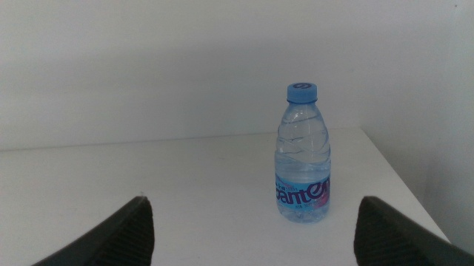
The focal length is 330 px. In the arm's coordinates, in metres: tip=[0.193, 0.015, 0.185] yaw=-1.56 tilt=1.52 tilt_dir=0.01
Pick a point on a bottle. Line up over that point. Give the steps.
Bottle: pixel (304, 148)
Spot straight below the gripper: below the picture
Offset right in the picture: about 0.063 m
Offset up in the picture: about 0.234 m
Picture right, in the arm's axes = (cos(yaw), sin(yaw)) = (cos(-1.56), sin(-1.56)) = (0.011, -1.000)
Picture up, in the arm's axes = (-sin(yaw), cos(yaw)) = (1.000, 0.011)
Move = offset right * picture right + offset up * picture up = 0.063 * (0.011, -1.000) + 0.234 * (1.000, 0.011) = (0.235, -0.060) m
New position = tip + move = (0.193, 0.015) + (0.235, -0.060) = (0.428, -0.045) m
Distance to move = sqrt(0.235^2 + (-0.060)^2) = 0.243 m
Lined up before the move (within 0.02 m)? 0.243 >= 0.02, so no
